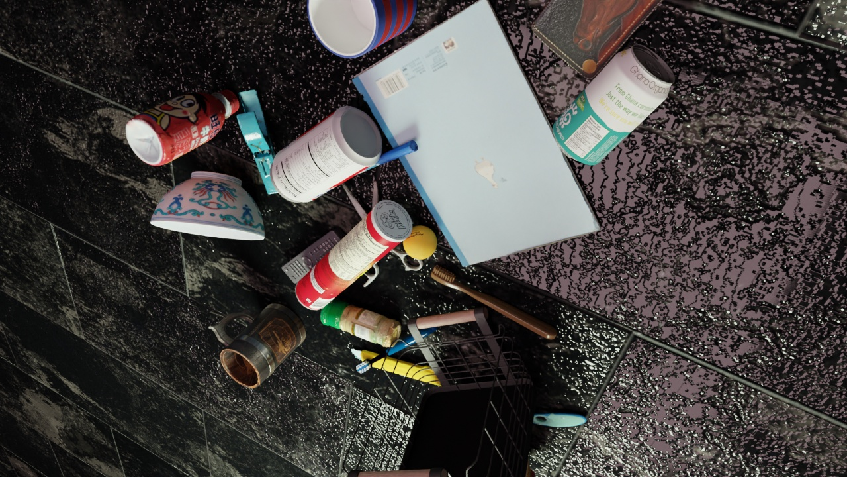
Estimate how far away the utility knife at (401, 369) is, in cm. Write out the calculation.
Edges: (354, 356), (436, 376)
Real size across the line of sight ≈ 12.2 cm
Size in the image = √((436 - 354)² + (376 - 356)²) = 84 px
Focal length ≈ 610 px
Depth = focal length × real size / size in the image = 610 × 12.2 / 84 = 88.6 cm
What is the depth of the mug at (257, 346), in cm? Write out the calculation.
Edges: (221, 365), (297, 315)
Real size across the line of sight ≈ 13.7 cm
Size in the image = √((297 - 221)² + (365 - 315)²) = 91 px
Depth = focal length × real size / size in the image = 610 × 13.7 / 91 = 91.8 cm
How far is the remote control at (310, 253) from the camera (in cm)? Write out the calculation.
Edges: (287, 276), (337, 232)
Real size across the line of sight ≈ 9.2 cm
Size in the image = √((337 - 287)² + (276 - 232)²) = 67 px
Depth = focal length × real size / size in the image = 610 × 9.2 / 67 = 83.8 cm
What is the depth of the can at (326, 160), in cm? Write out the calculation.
Edges: (273, 183), (376, 125)
Real size across the line of sight ≈ 13.5 cm
Size in the image = √((376 - 273)² + (183 - 125)²) = 118 px
Depth = focal length × real size / size in the image = 610 × 13.5 / 118 = 69.8 cm
